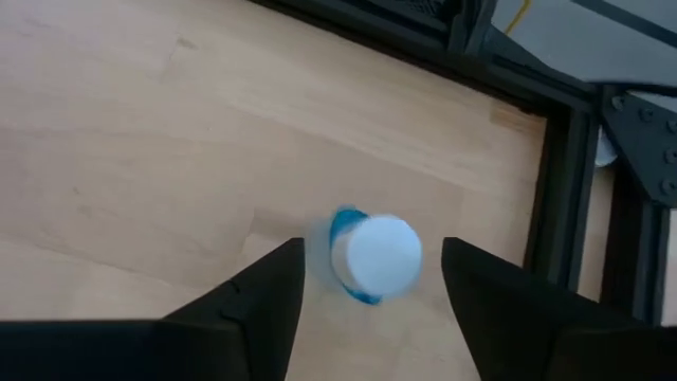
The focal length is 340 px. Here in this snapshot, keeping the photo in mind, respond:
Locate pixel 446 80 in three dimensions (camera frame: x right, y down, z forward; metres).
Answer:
(0.066, -0.069, 0.211)

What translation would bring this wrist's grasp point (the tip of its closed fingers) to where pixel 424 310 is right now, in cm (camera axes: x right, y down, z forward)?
(3.5, 4.5, 7.6)

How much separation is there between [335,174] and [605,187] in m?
0.169

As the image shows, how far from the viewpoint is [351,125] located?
19.5 cm

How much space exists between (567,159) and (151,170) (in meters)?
0.232

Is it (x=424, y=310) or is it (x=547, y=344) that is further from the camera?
(x=424, y=310)

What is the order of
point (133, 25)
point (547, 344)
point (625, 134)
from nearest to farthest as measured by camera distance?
point (547, 344)
point (133, 25)
point (625, 134)

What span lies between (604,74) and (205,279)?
279 millimetres

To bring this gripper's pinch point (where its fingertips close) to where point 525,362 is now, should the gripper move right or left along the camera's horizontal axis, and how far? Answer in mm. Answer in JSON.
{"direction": "right", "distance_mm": 26}

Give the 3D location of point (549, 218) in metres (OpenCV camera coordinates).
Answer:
(0.123, 0.015, 0.200)

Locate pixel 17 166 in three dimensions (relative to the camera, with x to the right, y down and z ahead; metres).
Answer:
(-0.153, -0.012, 0.161)

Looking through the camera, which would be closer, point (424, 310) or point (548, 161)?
point (424, 310)

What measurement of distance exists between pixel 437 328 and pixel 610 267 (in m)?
0.111

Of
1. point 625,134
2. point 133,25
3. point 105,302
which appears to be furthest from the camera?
point 625,134

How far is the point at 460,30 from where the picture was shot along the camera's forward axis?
0.194 metres

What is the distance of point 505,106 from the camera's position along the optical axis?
0.706 ft

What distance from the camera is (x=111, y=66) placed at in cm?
17.7

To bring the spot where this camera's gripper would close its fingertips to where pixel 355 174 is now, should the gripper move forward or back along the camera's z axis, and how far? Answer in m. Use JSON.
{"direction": "forward", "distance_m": 0.082}

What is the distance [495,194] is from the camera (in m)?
0.204

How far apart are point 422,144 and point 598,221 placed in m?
0.118

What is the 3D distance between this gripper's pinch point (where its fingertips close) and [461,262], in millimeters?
28

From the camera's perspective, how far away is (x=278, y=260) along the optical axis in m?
0.086

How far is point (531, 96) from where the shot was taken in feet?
0.681

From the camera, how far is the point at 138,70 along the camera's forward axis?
0.179m

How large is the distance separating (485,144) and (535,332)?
0.164 m

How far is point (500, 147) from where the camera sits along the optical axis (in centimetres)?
21.0

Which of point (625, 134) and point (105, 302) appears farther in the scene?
point (625, 134)
